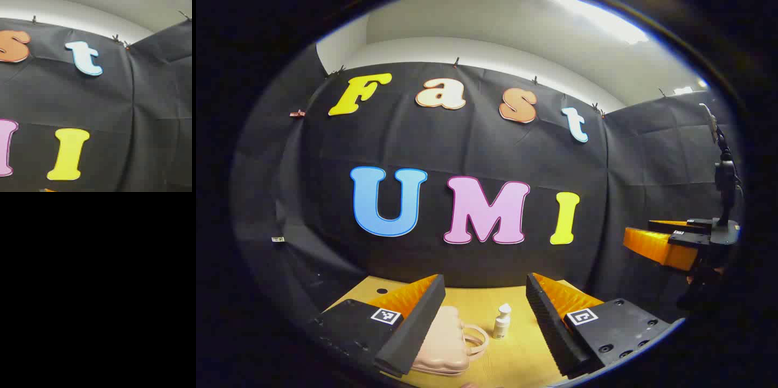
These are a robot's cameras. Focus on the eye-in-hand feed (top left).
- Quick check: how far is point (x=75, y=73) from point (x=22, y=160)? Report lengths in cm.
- 51.3cm
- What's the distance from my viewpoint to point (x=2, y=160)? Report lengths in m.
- 0.552m
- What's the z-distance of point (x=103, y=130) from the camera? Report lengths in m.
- 0.853m
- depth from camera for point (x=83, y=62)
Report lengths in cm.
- 88.6cm
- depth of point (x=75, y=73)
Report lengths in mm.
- 822mm
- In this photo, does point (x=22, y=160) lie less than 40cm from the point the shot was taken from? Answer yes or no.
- no
